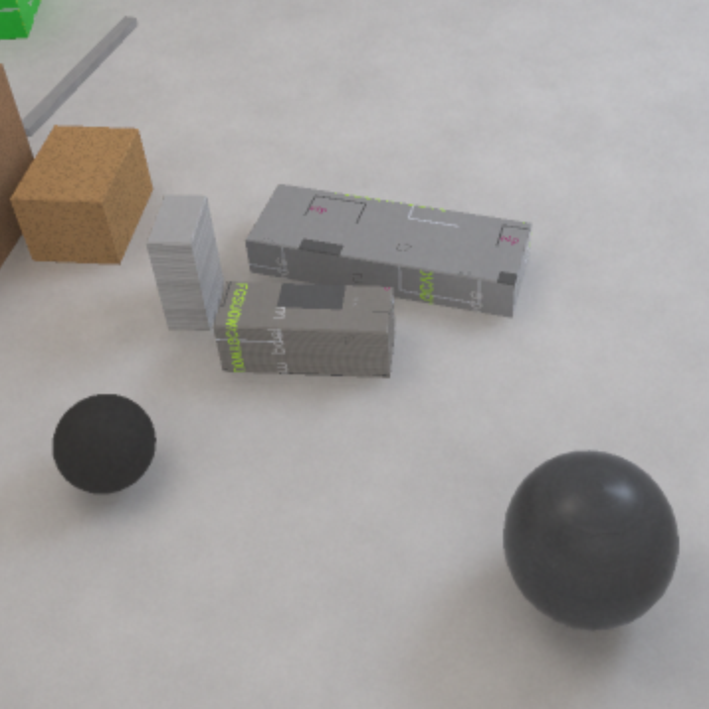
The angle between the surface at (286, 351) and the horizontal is 90 degrees.
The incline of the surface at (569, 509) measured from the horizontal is 24 degrees.
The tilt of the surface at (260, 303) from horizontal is 0 degrees.
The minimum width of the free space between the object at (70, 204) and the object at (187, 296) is 3.9 cm.
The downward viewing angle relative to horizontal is 47 degrees.
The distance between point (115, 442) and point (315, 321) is 10.6 cm.
